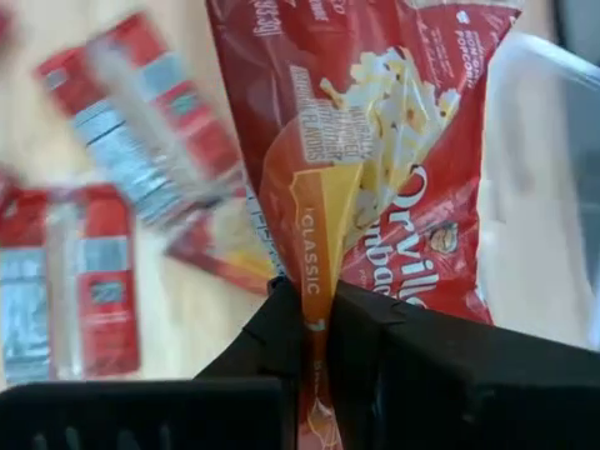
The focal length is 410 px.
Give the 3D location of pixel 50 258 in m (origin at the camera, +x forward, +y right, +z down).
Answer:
(0.327, -0.212, 0.028)

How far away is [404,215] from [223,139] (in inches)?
11.06

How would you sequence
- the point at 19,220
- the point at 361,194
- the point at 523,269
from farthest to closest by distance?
1. the point at 523,269
2. the point at 19,220
3. the point at 361,194

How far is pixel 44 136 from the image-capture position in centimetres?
33.5

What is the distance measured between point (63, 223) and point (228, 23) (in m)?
0.30

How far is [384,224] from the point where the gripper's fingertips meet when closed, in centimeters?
3.1

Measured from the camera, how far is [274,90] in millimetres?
96

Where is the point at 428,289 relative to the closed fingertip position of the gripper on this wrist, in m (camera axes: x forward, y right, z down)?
(0.013, 0.036, -0.001)

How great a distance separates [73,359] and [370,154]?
0.33 meters

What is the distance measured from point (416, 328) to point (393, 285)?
56 mm

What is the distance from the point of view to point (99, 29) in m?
0.35

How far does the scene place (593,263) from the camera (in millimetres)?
458

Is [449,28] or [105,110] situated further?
[105,110]

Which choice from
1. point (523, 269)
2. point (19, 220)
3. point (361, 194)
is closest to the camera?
point (361, 194)

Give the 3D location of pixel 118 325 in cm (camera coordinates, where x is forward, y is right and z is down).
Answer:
(33.4, -15.6, 8.6)

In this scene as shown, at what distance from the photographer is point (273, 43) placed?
0.318ft

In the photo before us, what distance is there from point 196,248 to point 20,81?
0.21 m

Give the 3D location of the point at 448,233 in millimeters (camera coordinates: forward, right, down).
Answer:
(126, 44, 2)

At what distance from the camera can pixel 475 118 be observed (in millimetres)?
123

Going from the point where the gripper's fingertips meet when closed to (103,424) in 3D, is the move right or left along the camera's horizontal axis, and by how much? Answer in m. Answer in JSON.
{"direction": "left", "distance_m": 0.020}

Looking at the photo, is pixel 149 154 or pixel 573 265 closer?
pixel 149 154

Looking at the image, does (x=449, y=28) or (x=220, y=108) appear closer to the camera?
(x=449, y=28)

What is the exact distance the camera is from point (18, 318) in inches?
12.29

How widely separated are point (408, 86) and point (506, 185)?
0.38m

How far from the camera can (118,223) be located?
0.34 metres

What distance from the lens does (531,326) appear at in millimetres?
433

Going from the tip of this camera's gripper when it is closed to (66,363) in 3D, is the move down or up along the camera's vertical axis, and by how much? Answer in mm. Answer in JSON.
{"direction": "down", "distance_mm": 96}
